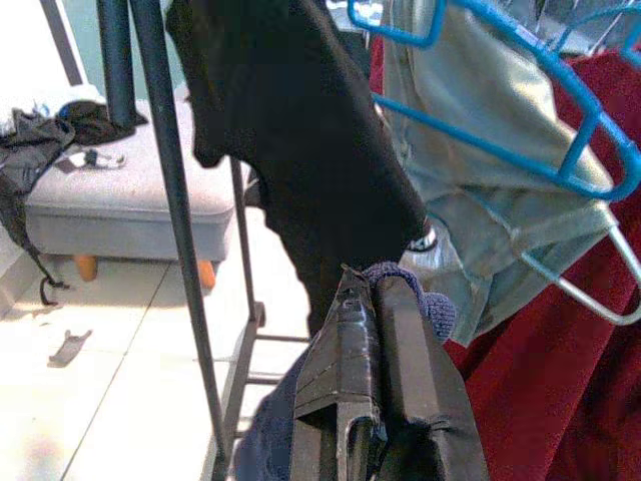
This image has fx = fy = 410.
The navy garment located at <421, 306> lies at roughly 3 in from the camera.
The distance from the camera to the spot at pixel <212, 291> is 42 in.
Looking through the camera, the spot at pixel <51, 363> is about 35 in away.
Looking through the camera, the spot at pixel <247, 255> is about 31 in away.
